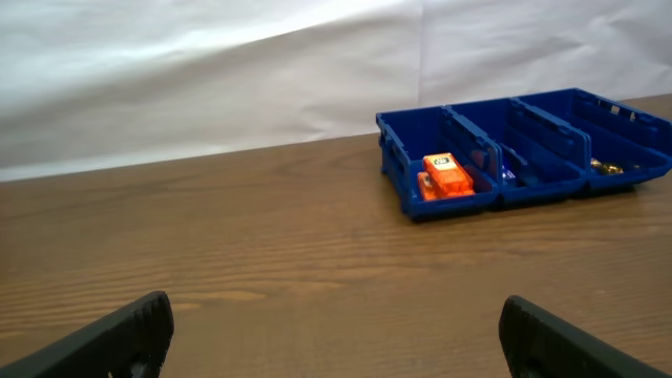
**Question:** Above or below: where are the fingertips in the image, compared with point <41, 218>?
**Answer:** below

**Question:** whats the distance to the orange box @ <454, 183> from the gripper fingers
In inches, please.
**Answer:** 12.6 inches

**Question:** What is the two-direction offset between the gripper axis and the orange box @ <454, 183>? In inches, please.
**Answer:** 4.8 inches to the right; 3.5 inches down

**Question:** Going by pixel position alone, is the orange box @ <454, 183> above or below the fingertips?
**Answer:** above

